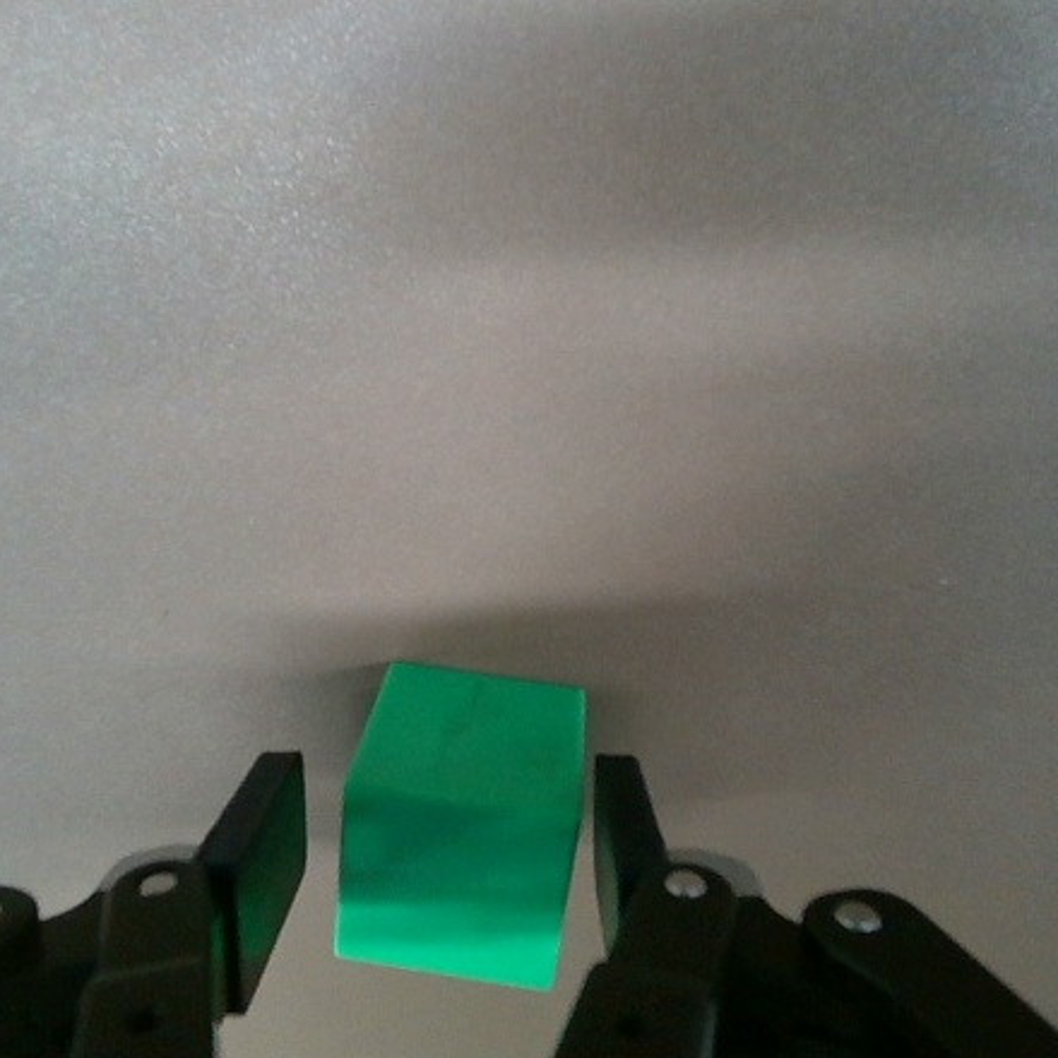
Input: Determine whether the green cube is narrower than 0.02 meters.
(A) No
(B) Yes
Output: A
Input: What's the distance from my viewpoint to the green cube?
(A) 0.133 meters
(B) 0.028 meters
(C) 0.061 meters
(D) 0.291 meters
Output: A
